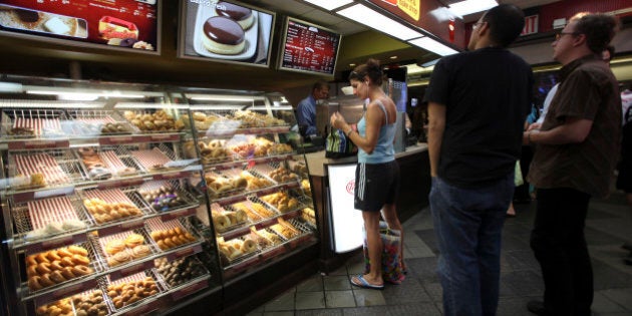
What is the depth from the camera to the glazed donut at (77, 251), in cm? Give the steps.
Edges: (68, 248), (88, 252)
Real size parallel to the image plane ~ 13.4 cm
Size in the image = sqrt((88 - 68)**2 + (252 - 248)**2) = 20 px
Focal length ~ 300 px
Depth = focal length * real size / size in the image = 300 * 13.4 / 20 = 201.0 cm
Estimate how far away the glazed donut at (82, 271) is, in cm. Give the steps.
Edges: (71, 271), (92, 271)
Real size parallel to the image plane ~ 13.1 cm
Size in the image = 92 - 71 = 21 px
Depth = focal length * real size / size in the image = 300 * 13.1 / 21 = 187.1 cm
